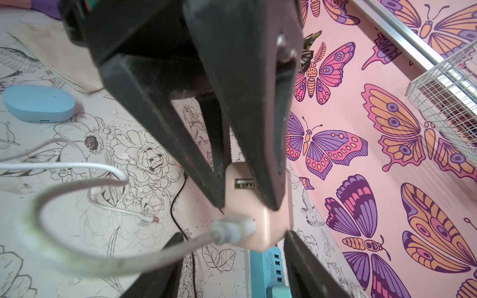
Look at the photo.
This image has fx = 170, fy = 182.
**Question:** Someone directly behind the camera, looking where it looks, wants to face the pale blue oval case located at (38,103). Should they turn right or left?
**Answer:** left

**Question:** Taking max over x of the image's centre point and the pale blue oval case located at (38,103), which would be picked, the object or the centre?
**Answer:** the centre

